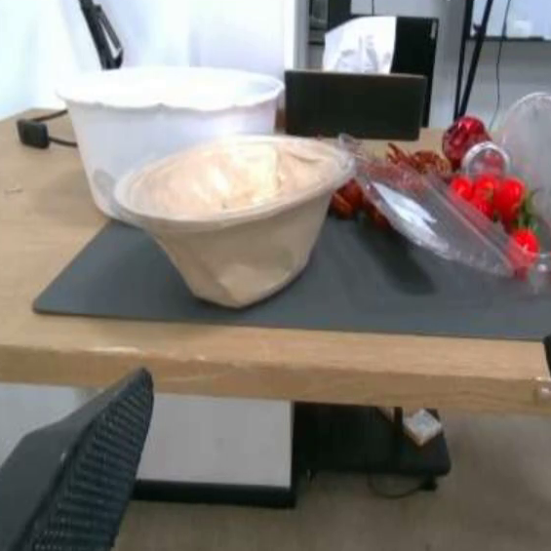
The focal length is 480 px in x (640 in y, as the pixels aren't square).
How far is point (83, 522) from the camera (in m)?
0.087
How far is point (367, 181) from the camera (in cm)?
39.9
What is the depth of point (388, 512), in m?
1.166
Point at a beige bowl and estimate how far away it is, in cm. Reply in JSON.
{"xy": [249, 180], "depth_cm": 39.4}
